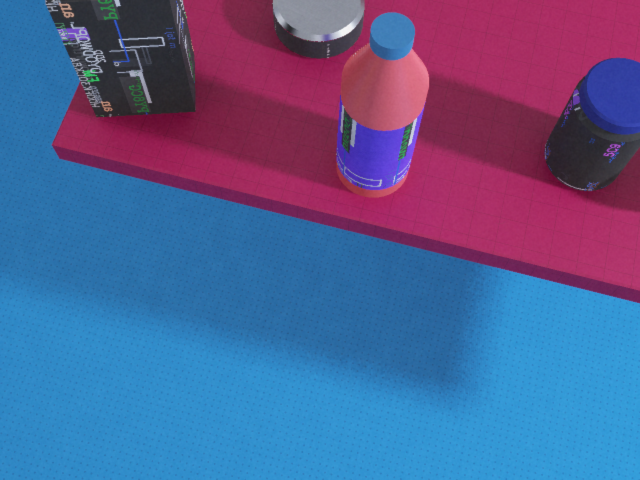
Of the jar seen at x=597, y=127 and point x=28, y=354, which one is farther from the camera?

point x=28, y=354

Of point x=623, y=121 and point x=287, y=410, which one is farther from the camera?

point x=287, y=410

Of the bottle seen at x=380, y=109 and point x=573, y=175, which one is farther from the camera?

point x=573, y=175

Of point x=471, y=451 and point x=568, y=145, which one is farther from the camera?

point x=471, y=451

Tell me the distance from the viewpoint to point x=383, y=149. [centimeters] Number only.

64.3

